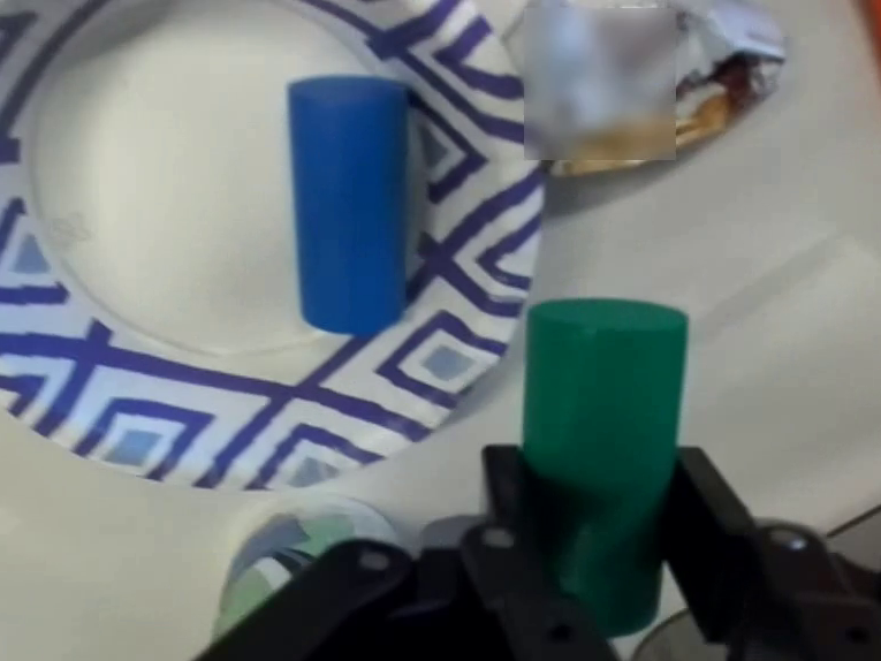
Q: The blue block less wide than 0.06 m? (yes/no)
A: Yes.
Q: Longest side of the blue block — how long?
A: Around 0.065 m.
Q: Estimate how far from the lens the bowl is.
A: Around 0.236 m.
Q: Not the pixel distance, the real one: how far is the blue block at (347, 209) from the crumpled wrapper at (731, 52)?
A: Around 0.095 m.
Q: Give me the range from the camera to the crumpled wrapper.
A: Around 0.188 m.
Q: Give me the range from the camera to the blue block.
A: Around 0.209 m.
